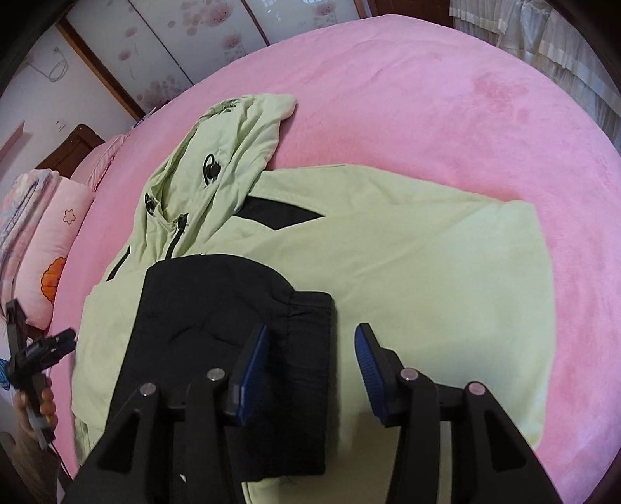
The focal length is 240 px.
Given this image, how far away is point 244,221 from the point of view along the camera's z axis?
19.7 cm

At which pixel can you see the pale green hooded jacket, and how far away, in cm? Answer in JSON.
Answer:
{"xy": [408, 271], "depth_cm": 12.7}

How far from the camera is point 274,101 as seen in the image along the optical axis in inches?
9.72

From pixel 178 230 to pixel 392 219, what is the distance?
228 millimetres

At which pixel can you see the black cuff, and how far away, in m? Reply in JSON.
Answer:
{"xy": [306, 349], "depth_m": 0.125}

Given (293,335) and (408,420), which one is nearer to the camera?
(408,420)

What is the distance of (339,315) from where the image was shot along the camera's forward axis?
0.135 metres

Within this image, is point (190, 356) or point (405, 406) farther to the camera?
point (190, 356)

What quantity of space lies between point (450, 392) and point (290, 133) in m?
0.277

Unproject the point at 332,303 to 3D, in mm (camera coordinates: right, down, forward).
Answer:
(12, 21, 133)

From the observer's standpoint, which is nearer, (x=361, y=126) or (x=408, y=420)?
(x=408, y=420)

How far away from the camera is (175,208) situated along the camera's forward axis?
25.9 cm

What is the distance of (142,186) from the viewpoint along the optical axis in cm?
39.3

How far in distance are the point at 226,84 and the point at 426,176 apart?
2.416 ft

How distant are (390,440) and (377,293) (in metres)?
0.083

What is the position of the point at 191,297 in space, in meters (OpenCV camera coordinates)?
(-0.090, 0.023, 0.162)

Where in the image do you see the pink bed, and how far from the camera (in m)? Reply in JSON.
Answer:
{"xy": [446, 108], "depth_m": 0.185}

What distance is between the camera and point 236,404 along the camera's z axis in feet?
0.213

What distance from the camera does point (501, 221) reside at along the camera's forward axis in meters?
0.112

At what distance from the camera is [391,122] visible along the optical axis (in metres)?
0.200
